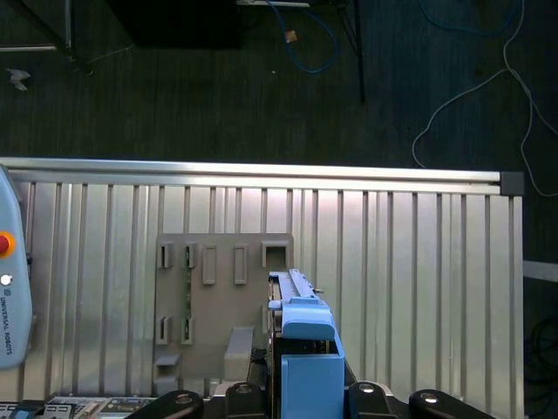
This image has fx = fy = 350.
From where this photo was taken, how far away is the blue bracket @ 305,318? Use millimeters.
110

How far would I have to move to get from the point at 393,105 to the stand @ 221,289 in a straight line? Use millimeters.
1178

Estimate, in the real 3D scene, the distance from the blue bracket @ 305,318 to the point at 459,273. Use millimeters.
518

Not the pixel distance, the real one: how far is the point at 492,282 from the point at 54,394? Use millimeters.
696

